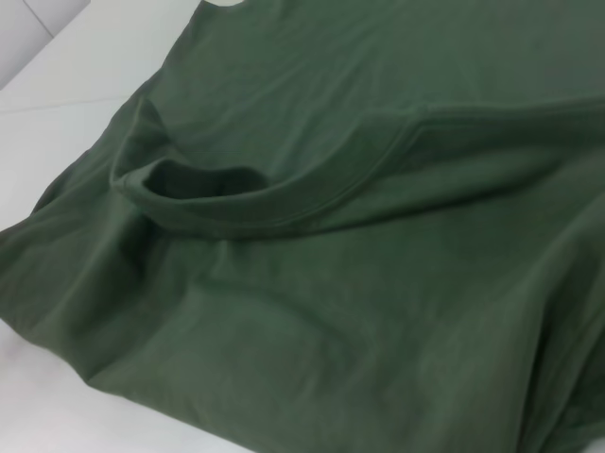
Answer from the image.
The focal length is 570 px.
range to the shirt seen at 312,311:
28.9 centimetres
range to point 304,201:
33.2 centimetres
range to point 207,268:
34.8 centimetres
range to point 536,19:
39.0 centimetres
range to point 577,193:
26.9 centimetres
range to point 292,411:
25.2 centimetres
